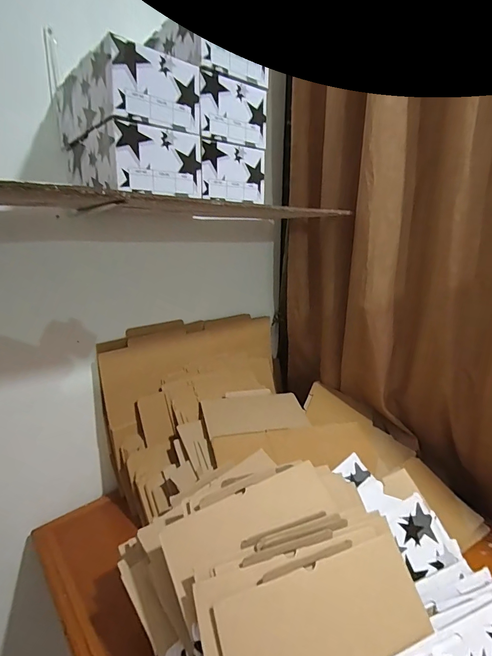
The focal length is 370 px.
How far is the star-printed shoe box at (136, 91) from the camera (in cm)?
64.6
